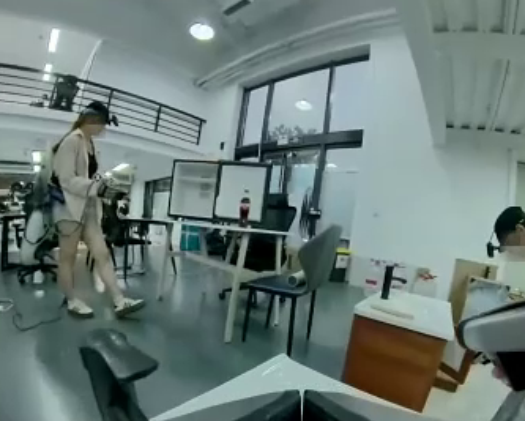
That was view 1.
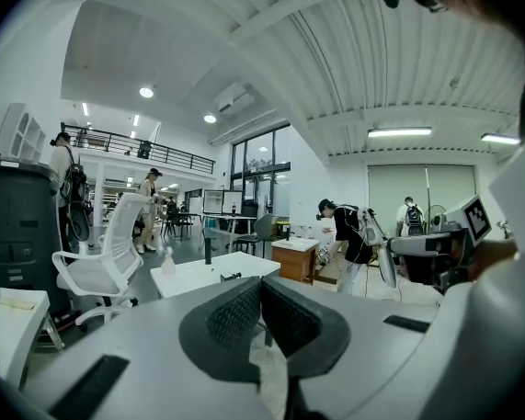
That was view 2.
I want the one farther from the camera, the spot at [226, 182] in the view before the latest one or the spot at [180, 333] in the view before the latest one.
spot at [226, 182] in the view before the latest one
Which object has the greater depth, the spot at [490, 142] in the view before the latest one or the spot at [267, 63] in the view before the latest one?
spot at [267, 63] in the view before the latest one
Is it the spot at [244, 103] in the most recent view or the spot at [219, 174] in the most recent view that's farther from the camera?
spot at [219, 174] in the most recent view
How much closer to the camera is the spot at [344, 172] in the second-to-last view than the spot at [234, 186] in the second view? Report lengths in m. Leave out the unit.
2.15
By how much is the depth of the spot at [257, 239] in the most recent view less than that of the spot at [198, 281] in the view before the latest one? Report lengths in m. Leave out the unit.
0.92
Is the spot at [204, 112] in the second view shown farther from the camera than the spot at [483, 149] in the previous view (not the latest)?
yes
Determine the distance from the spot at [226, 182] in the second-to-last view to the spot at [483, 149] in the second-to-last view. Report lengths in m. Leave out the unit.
3.49
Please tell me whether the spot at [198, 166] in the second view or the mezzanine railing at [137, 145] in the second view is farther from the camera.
spot at [198, 166] in the second view
